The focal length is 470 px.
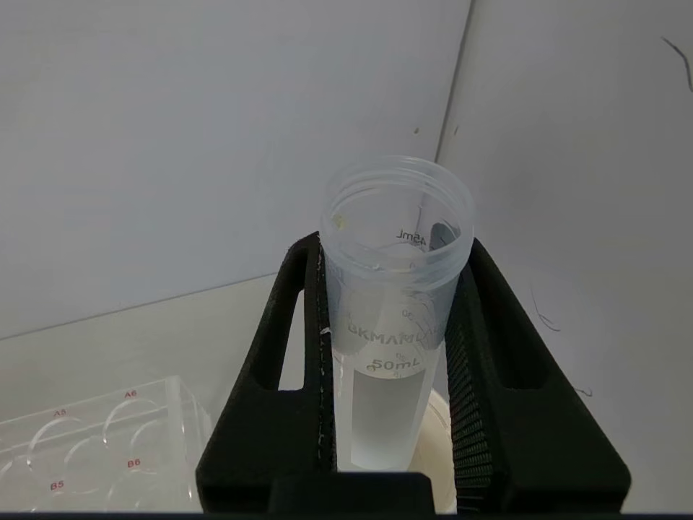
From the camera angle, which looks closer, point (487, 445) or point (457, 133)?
point (487, 445)

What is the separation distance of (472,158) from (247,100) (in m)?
0.136

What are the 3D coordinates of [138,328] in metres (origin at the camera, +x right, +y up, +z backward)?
(-0.156, -0.052, -0.351)

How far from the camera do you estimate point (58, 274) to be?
30.6 centimetres

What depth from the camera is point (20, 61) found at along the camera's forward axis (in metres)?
0.199

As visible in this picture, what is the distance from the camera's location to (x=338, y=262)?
0.439 feet

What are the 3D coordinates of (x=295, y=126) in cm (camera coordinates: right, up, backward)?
(-2.9, 7.6, -26.9)

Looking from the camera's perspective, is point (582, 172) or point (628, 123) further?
point (582, 172)

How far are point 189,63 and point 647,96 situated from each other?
19.1cm

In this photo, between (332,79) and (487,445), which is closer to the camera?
(487,445)

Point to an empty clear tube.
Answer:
[389,390]

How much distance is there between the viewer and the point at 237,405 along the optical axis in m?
0.104

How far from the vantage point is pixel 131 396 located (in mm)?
254

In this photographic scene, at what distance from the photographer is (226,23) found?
212 millimetres

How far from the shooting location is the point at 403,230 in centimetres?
16.3

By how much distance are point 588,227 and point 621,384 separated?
2.83 inches

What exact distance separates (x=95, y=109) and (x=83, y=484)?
18.7cm

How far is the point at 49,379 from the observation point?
326 millimetres
